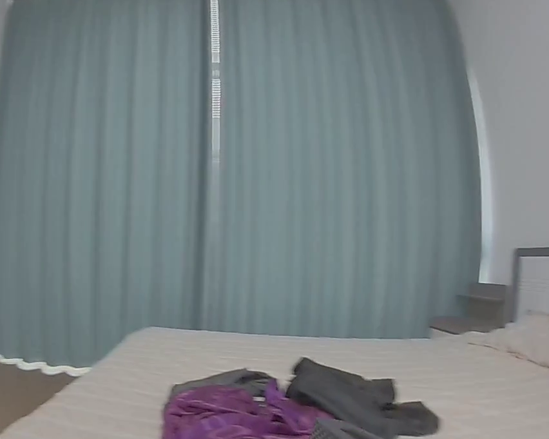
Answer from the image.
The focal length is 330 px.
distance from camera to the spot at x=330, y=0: 7 feet.
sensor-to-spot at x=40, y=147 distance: 6 feet.
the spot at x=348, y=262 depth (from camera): 6 feet.
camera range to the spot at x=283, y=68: 7 feet.
